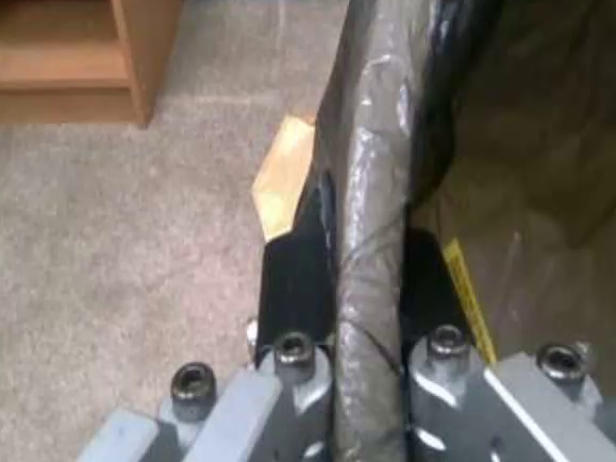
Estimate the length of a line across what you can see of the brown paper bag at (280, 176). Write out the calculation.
Physical size ≈ 15.6 cm
Opposite edges: (262, 236), (300, 116)
Size in pixels = √((300 − 262)² + (236 − 116)²) = 126 px
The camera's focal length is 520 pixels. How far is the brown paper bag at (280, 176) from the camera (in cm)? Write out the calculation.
Distance from the camera = focal length × physical size ÷ size in pixels = 520 × 15.6 ÷ 126 = 64.4 cm
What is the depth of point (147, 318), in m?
0.62
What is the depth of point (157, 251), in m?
0.67
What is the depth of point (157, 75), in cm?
86.3
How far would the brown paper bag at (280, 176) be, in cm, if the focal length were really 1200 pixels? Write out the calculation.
Distance from the camera = focal length × physical size ÷ size in pixels = 1200 × 15.6 ÷ 126 = 148.6 cm
